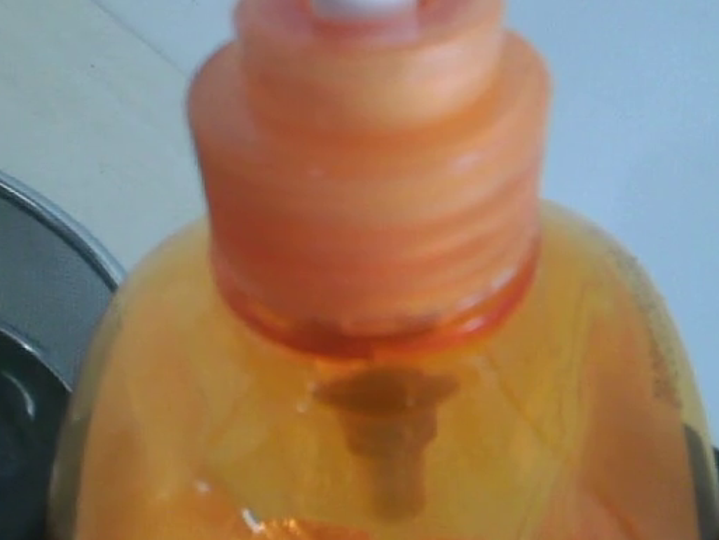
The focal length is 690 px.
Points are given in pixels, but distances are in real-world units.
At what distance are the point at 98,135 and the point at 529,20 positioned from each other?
0.227 m

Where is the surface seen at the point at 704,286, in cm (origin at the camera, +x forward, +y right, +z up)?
(34.7, 17.3, -0.8)

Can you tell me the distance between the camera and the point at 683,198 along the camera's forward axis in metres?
0.333

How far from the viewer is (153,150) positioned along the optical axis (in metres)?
0.375

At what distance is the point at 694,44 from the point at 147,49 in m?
0.312

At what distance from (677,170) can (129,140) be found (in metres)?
0.280

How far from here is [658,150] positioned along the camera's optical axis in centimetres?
32.8

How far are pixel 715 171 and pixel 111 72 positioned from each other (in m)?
0.328

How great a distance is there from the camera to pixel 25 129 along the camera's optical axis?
0.344 metres

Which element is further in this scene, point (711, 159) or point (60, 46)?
point (60, 46)

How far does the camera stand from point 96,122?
369 millimetres

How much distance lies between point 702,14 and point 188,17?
0.986ft

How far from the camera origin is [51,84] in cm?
37.2

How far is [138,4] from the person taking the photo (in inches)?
17.90

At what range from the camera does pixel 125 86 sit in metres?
0.399

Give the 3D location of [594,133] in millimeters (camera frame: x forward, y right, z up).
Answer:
(337, 116, 67)

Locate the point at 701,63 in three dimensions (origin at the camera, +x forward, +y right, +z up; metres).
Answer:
(0.302, 0.152, 0.091)

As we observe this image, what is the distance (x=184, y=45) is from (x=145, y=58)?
3.4cm

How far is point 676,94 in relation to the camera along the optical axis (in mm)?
313
